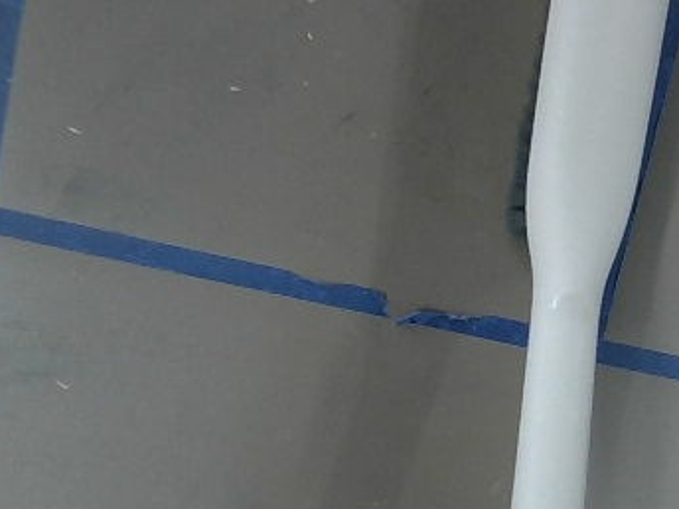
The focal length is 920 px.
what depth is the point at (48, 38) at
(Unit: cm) about 34.9 cm
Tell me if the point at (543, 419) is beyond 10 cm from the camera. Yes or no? yes
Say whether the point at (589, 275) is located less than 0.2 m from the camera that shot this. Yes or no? no
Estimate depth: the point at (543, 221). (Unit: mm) about 304 mm
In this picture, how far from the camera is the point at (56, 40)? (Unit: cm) about 34.9 cm
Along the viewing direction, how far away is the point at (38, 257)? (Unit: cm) about 35.6 cm
